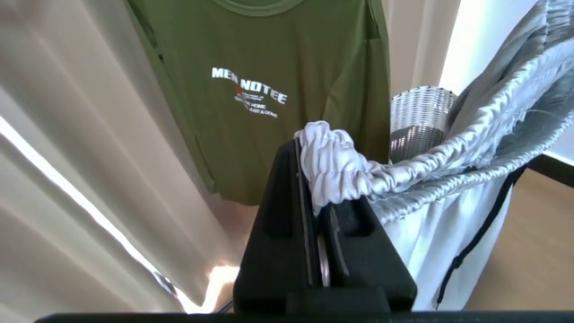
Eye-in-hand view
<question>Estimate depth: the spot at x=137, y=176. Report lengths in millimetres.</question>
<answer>689</answer>
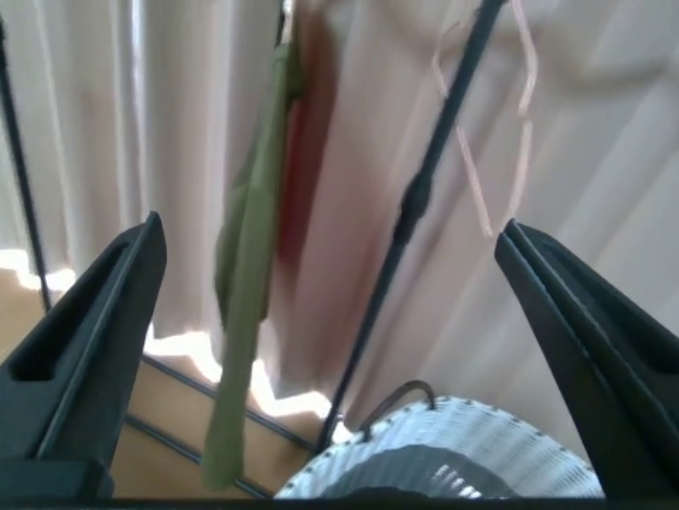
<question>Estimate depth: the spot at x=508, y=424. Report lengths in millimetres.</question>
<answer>799</answer>
